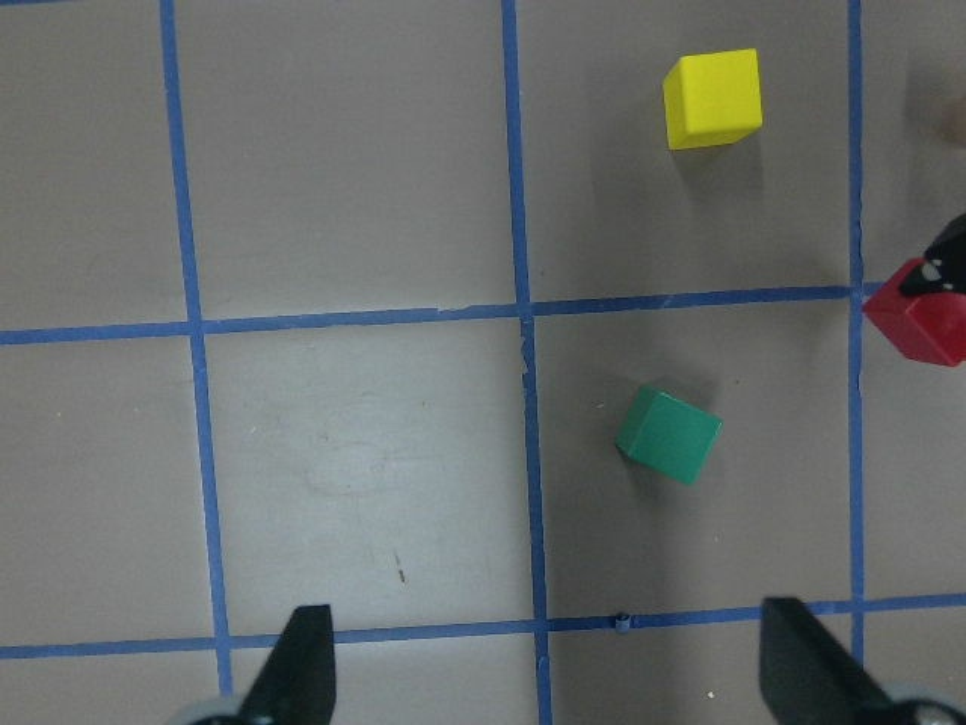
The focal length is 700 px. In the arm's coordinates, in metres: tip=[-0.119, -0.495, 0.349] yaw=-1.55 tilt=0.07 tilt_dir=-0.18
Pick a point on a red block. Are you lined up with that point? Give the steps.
Red block: pixel (924, 325)
Going straight down, the gripper lands at: (501, 424)
Gap right in the picture: about 0.247 m
Gap up in the picture: about 0.065 m
Picture right, in the arm's axes = (cos(yaw), sin(yaw)) = (cos(-1.55), sin(-1.55)) = (0.021, -1.000)
Picture up, in the arm's axes = (-sin(yaw), cos(yaw)) = (1.000, 0.021)
Move = gap right * picture right + gap up * picture up = 0.247 * (0.021, -1.000) + 0.065 * (1.000, 0.021) = (0.070, -0.246) m
Goal = tip + move = (-0.119, -0.495) + (0.070, -0.246) = (-0.049, -0.741) m
Length of the move = sqrt(0.070^2 + (-0.246)^2) = 0.256 m
Lined up (within 0.02 m)? 0.256 >= 0.02, so no
